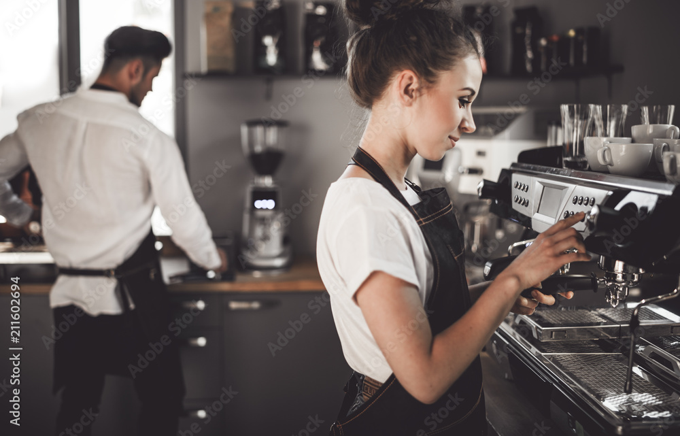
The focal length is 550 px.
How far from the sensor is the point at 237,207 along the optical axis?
115 inches

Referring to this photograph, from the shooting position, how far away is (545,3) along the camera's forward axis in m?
2.75

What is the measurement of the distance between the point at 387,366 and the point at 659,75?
2.42m

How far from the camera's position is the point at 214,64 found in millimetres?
2654

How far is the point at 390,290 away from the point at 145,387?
1.59 meters

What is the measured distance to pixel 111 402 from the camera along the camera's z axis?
232 cm

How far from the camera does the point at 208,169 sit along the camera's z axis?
9.47ft

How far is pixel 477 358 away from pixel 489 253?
150 centimetres

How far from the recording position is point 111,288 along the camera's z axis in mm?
1918

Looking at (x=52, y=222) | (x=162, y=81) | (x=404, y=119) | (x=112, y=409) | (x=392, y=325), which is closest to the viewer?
(x=392, y=325)

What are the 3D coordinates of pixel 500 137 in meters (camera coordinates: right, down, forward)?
(0.66, -0.33, 2.29)

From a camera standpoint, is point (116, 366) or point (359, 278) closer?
point (359, 278)

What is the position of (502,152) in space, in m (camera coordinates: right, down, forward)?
(0.67, -0.27, 2.27)

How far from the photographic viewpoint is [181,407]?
2.11 metres

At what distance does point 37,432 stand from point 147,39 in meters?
1.65

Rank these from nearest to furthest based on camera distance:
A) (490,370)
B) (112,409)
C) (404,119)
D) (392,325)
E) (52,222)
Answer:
(392,325)
(404,119)
(490,370)
(52,222)
(112,409)

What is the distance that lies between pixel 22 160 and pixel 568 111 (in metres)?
1.79

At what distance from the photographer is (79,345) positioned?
192 cm

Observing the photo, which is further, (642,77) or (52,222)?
(642,77)

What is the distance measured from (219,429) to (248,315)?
53 cm

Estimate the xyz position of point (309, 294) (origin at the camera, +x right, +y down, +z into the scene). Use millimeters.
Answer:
(-132, 329, 2361)

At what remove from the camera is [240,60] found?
2.83 m

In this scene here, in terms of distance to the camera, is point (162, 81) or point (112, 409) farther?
point (162, 81)
